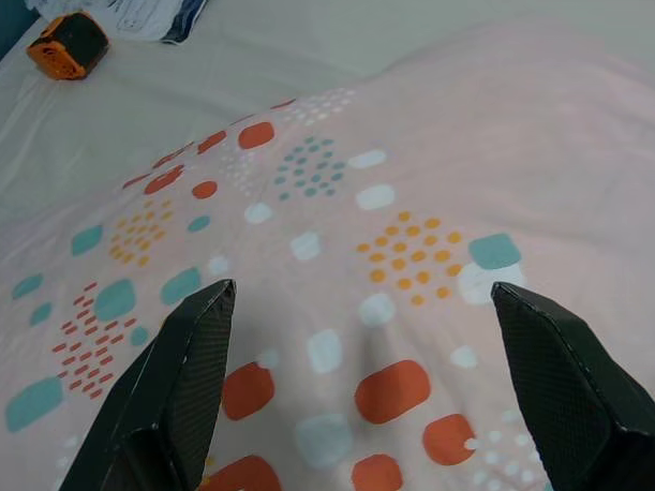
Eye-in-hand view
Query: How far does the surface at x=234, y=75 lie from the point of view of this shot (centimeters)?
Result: That's 61.4 centimeters.
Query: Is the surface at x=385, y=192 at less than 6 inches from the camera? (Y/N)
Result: N
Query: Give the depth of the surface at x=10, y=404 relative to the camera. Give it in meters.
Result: The depth is 0.260 meters.
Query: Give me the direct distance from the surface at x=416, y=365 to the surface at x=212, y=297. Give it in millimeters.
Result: Somewhere around 142 millimeters.
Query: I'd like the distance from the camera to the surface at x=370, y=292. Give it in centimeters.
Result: That's 23.2 centimeters.
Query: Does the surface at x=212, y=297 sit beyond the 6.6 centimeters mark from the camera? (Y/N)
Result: Y
